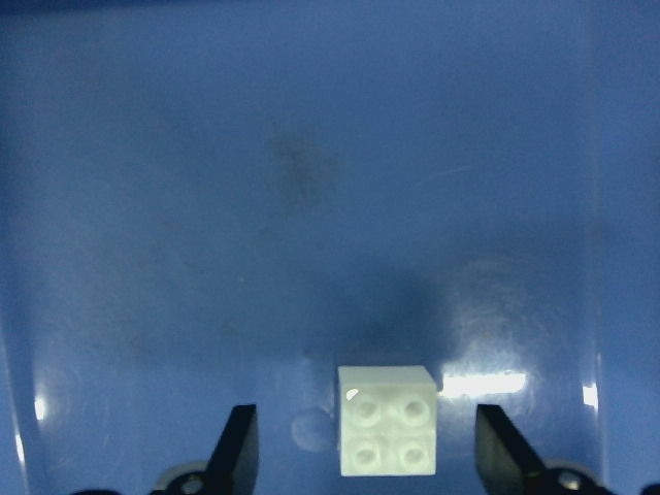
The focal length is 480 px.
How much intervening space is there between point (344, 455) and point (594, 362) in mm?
102

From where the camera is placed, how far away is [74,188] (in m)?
0.170

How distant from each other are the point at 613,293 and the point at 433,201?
0.242ft

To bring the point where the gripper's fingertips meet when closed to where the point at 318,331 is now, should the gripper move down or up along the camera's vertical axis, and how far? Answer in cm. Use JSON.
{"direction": "up", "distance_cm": 2.7}

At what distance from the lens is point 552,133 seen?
6.84 inches

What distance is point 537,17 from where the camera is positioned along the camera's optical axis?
17.0 cm

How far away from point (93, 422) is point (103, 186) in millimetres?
88

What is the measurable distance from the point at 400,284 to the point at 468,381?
1.80 inches

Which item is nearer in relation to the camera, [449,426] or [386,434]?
[386,434]

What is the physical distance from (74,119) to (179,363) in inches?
3.74

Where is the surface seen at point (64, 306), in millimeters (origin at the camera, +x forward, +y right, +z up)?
(173, -97, -21)

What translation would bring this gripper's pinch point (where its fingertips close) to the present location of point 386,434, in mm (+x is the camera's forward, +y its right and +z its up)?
(2, 6, -5)

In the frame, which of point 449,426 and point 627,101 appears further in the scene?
point 449,426

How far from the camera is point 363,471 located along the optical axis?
6.40 inches

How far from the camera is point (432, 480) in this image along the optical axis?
18.5 cm

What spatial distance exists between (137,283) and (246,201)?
0.050 m

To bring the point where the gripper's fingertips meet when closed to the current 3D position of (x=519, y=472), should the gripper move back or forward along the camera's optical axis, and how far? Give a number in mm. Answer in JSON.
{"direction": "back", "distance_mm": 46}

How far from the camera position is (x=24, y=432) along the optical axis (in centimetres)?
17.6

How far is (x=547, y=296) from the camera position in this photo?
0.588 ft

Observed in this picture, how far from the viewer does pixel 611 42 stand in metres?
0.164

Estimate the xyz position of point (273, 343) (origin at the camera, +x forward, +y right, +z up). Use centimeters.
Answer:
(17.8, -2.2, -3.5)

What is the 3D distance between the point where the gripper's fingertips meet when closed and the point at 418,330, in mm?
38

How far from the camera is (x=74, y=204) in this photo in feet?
0.559

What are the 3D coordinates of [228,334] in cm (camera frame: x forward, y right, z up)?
(17.7, -3.8, -3.1)
